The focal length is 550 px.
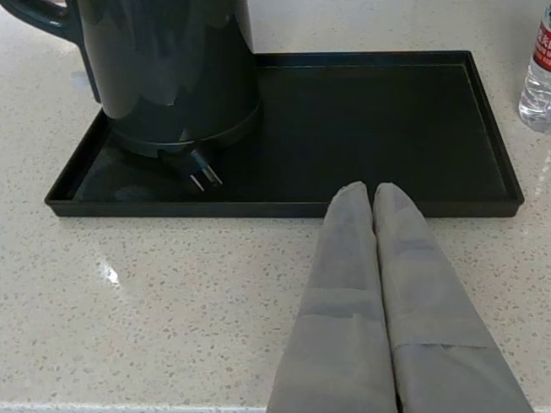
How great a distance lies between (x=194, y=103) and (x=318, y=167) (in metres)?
0.111

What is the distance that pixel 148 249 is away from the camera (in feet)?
1.306

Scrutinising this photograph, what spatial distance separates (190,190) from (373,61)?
25.6cm

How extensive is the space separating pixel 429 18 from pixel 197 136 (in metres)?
0.367

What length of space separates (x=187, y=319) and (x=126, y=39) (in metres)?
0.210

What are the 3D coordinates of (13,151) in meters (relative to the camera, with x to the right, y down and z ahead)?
(-0.234, -0.048, 0.510)

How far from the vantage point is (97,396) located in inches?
12.21

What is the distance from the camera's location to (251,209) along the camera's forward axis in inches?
15.94

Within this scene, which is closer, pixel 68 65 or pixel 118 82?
pixel 118 82

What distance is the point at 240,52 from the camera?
454mm

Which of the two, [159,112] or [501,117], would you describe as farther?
[501,117]

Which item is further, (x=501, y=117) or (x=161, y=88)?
(x=501, y=117)

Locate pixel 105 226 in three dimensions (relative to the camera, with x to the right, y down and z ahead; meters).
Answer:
(-0.128, 0.016, 0.421)

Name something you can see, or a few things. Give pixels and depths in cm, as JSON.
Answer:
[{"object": "tray", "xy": [387, 125], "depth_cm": 48.8}]

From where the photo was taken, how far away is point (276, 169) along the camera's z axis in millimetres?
450

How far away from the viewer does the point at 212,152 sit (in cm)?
43.7

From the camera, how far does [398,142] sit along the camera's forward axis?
1.530ft

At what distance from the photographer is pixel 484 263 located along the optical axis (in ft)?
1.177
